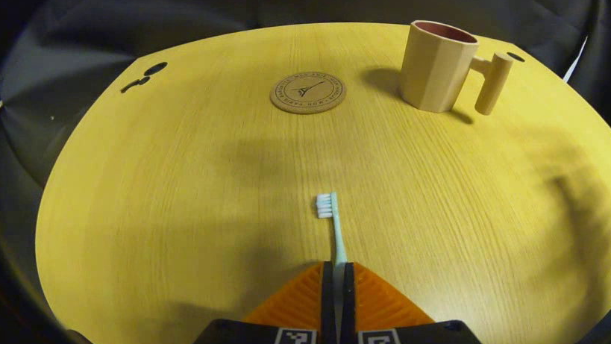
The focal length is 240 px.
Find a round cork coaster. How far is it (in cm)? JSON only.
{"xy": [307, 92], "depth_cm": 26.6}
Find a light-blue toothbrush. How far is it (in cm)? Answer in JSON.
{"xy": [328, 208], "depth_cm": 17.3}
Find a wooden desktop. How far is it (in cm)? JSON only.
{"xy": [177, 187], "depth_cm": 18.1}
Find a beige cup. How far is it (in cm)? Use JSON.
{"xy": [437, 68], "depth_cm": 20.5}
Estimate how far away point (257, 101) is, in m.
0.26
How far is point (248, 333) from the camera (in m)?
0.06
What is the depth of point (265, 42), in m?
0.38
